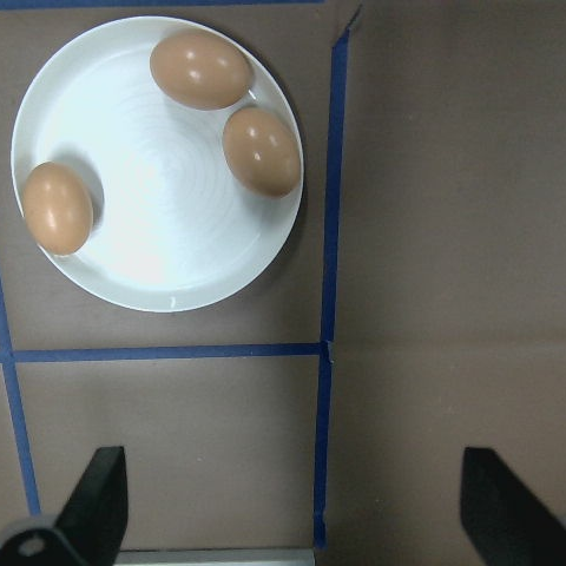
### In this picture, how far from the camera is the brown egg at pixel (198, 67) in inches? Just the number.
12.2

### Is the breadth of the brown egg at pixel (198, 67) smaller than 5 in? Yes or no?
Yes.

